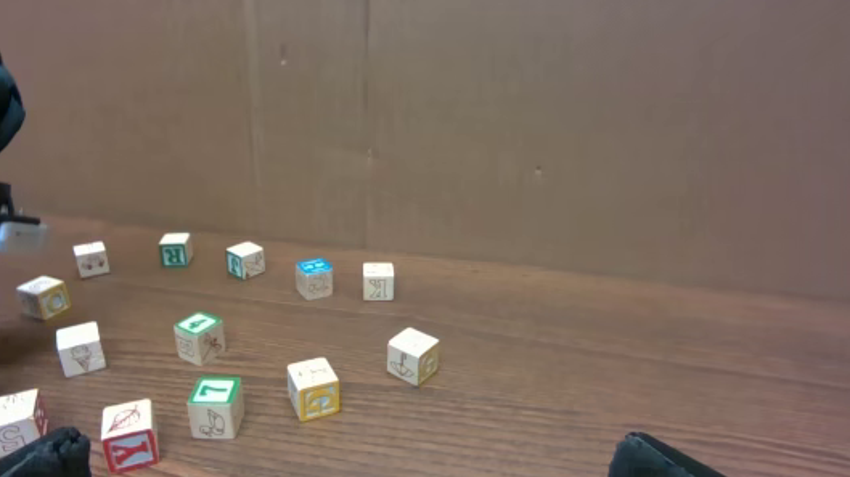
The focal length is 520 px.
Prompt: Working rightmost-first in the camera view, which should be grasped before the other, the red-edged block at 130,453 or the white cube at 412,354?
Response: the white cube

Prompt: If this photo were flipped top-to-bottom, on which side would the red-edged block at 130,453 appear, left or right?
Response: left

